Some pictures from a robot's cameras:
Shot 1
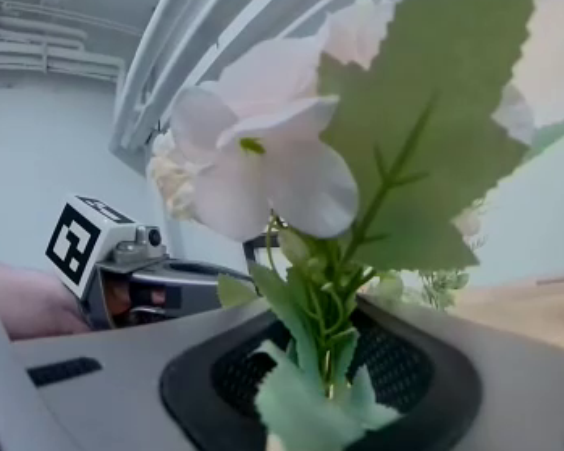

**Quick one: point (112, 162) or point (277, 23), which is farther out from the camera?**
Point (112, 162)

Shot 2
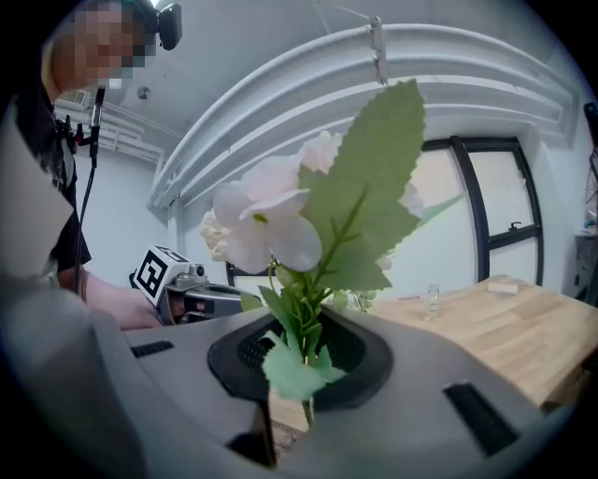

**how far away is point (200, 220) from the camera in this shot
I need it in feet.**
Roughly 5.2 feet

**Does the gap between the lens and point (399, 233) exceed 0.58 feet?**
No

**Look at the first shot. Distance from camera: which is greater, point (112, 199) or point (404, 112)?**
Point (112, 199)

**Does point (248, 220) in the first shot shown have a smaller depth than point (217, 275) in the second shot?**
Yes

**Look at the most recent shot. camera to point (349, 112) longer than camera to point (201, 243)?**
No

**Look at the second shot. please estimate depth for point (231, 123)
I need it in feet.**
Roughly 2.7 feet

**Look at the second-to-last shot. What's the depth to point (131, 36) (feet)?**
Roughly 6.2 feet

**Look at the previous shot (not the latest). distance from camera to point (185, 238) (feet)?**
Roughly 7.7 feet

